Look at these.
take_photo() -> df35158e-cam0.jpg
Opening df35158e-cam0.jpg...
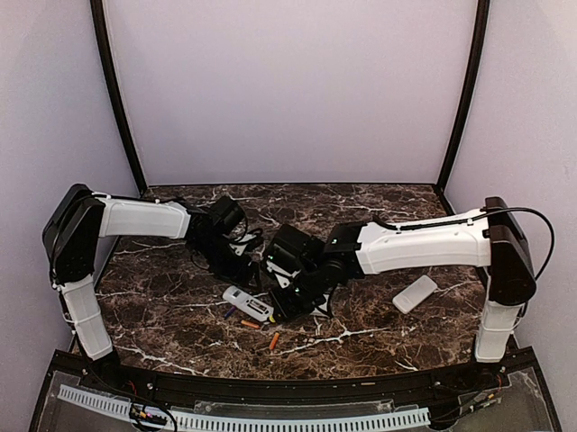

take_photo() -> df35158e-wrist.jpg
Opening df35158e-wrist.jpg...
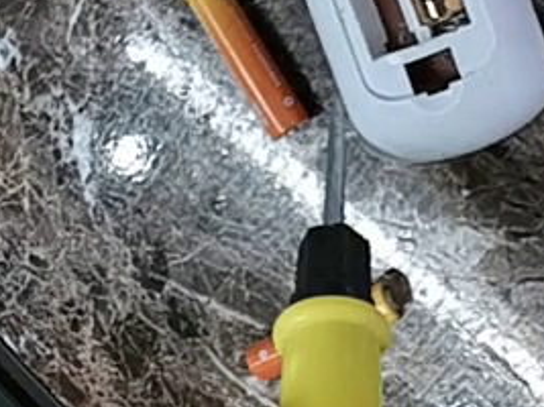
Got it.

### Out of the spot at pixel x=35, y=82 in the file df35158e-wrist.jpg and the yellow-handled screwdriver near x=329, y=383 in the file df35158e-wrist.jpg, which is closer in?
The yellow-handled screwdriver near x=329, y=383 in the file df35158e-wrist.jpg

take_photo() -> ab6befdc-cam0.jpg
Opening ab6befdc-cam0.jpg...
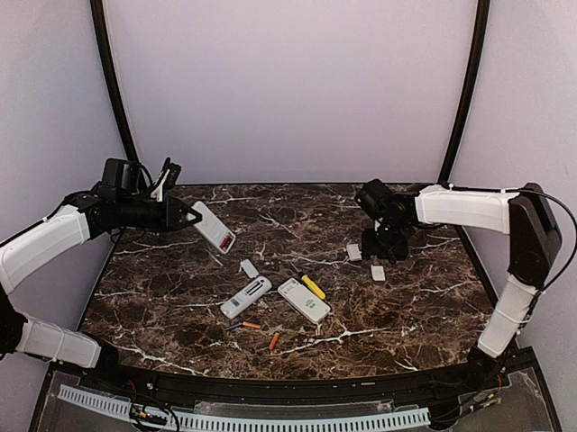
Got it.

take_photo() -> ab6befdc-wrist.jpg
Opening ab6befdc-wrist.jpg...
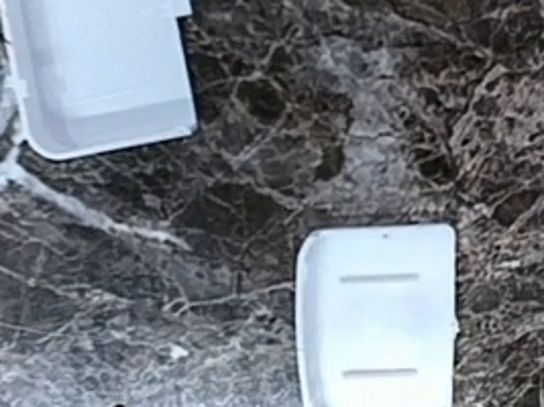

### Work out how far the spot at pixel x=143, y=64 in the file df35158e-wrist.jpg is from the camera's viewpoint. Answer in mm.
Approx. 181 mm

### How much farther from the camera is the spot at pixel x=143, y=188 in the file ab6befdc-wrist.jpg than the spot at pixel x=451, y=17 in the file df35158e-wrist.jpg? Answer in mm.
25 mm

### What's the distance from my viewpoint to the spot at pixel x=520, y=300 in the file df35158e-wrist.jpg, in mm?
Approx. 156 mm

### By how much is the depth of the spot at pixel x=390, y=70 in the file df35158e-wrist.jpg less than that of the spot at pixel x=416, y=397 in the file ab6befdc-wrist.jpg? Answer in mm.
23 mm

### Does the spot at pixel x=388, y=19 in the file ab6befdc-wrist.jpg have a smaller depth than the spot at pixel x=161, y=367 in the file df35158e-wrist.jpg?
Yes

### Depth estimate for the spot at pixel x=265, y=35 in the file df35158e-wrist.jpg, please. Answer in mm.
Approx. 166 mm

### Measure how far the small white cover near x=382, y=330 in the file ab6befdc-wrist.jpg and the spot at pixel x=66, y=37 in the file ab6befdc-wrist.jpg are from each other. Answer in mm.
Approx. 94 mm

